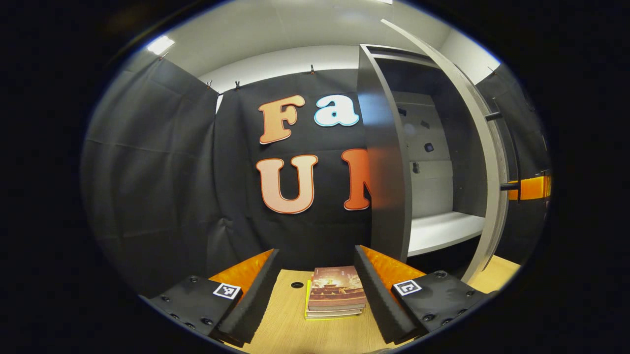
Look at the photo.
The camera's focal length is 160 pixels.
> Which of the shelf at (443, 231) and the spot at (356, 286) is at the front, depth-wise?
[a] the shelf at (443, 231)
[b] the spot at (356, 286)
[a]
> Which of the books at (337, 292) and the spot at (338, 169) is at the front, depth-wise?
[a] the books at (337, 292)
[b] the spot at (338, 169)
[a]
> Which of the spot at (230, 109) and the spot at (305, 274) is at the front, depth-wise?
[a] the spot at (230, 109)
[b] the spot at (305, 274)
[b]
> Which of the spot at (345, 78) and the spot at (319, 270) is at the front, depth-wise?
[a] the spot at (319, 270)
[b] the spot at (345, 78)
[a]
